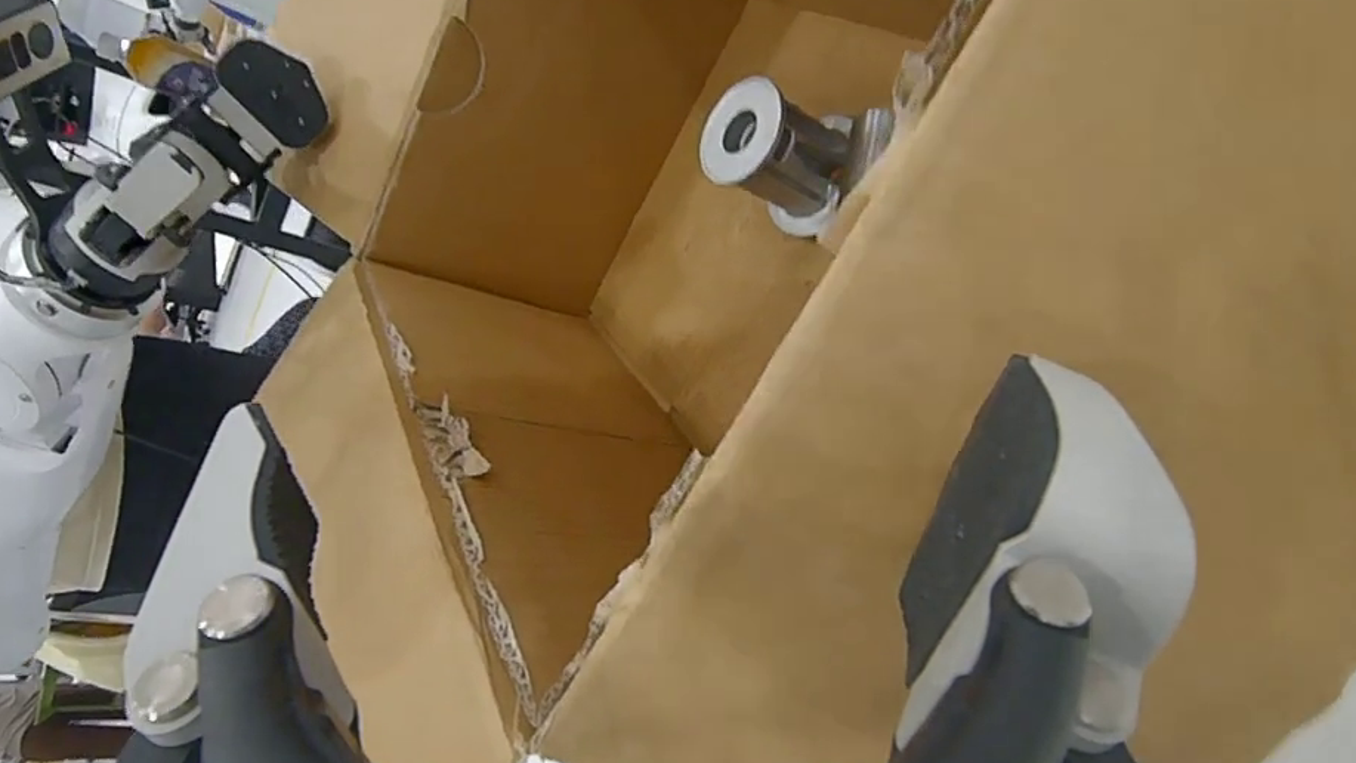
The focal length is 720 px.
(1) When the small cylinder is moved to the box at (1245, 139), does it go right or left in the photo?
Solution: right
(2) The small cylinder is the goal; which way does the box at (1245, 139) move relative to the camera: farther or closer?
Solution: farther
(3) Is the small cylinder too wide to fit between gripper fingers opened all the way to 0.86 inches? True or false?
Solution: True.
